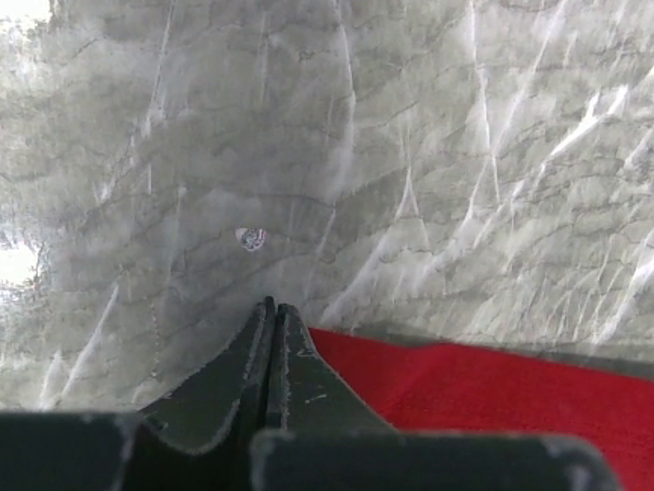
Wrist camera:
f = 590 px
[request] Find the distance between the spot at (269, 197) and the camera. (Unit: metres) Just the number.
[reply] 0.142
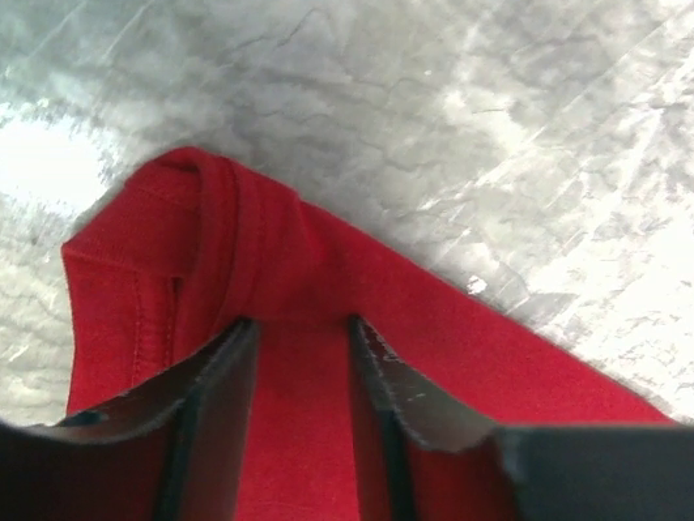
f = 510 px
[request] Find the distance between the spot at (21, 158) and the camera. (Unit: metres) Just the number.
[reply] 0.114
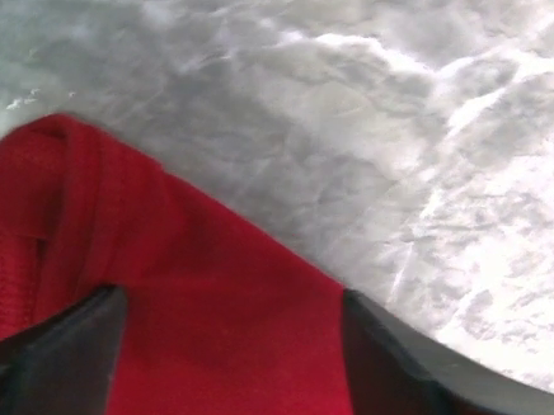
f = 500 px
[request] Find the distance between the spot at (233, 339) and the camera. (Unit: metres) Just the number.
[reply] 0.167
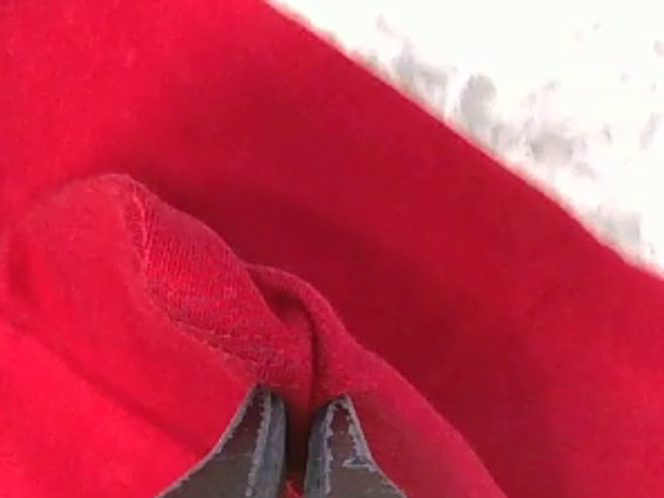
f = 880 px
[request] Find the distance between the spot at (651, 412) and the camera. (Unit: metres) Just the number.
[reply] 0.297
